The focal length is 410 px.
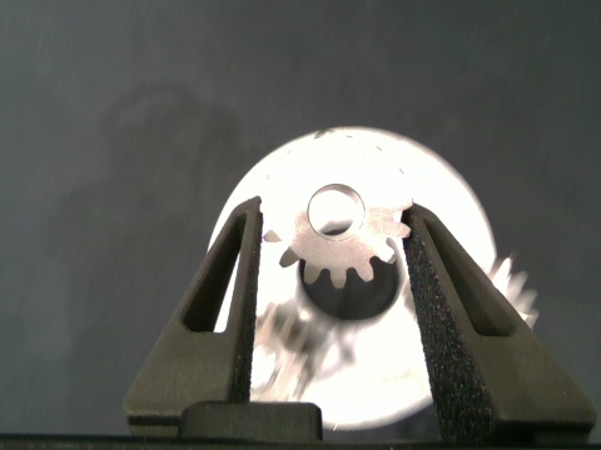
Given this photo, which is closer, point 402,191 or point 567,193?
point 402,191

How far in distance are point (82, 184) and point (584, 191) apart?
0.257 m

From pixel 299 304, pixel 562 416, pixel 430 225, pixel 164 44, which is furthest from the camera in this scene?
pixel 164 44

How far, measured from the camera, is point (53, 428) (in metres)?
0.199

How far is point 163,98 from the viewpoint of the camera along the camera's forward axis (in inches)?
8.38

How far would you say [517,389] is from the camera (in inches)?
2.69

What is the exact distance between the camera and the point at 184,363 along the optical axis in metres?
0.071

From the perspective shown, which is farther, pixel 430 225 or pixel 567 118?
pixel 567 118

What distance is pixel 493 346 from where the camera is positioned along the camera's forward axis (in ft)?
0.248

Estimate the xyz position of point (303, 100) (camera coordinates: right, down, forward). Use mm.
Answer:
(2, -65, 211)

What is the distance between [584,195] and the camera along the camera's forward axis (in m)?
0.205

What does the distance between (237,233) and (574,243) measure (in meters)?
0.181

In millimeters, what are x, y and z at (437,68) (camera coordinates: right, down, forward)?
(72, -82, 212)

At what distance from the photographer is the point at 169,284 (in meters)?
0.204

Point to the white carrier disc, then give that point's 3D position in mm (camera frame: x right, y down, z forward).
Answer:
(447, 188), at (69, -17, 192)

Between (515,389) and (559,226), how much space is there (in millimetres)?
167

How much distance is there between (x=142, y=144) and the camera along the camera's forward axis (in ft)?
0.691

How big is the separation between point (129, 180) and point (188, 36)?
0.083 metres
